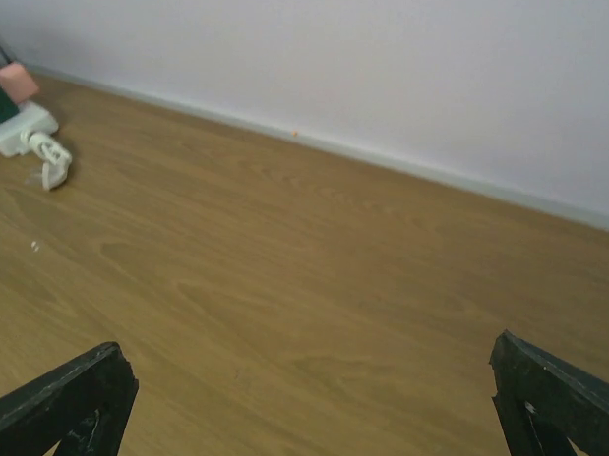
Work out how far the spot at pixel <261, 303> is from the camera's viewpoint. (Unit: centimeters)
The spot at pixel <261, 303> sits about 34.1 cm away.
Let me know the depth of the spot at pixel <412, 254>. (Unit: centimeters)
I'd estimate 35.7 cm.
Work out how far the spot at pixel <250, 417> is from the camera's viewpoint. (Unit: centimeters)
Around 28.1 cm.
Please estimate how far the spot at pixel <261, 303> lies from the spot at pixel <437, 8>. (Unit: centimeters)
Roughly 28.7 cm in a straight line.
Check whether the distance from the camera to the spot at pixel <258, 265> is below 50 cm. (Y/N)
Y.
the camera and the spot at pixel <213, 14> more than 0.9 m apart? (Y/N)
N.
